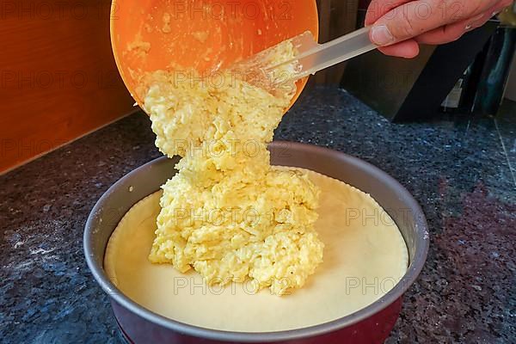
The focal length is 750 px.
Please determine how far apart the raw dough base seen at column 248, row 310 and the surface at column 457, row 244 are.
202mm
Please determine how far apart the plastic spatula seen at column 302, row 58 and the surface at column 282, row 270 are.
167mm
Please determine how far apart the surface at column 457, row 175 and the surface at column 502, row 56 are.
153mm
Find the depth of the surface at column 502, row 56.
801mm
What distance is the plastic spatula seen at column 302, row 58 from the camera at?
593mm
